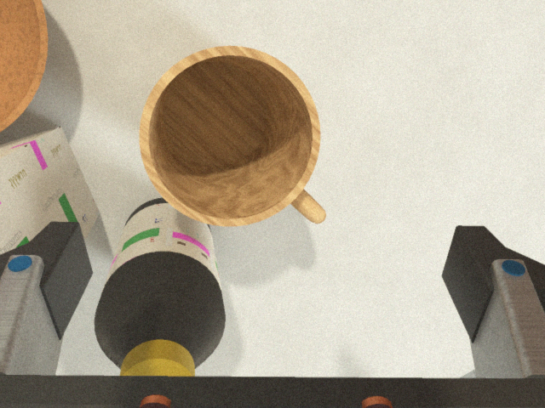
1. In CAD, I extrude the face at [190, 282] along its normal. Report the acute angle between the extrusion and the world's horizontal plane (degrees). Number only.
29
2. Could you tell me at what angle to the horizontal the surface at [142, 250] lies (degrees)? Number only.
90
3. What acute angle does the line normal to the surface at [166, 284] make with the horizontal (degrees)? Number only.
29
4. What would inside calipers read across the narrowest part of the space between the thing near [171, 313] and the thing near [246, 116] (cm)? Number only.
2.3
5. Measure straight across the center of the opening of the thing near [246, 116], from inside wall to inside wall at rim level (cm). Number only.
7.5
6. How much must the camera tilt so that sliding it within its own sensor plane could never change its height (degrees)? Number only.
20
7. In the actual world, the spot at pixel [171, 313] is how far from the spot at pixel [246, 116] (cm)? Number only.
16.0
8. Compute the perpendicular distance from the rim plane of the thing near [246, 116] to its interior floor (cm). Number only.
10.8
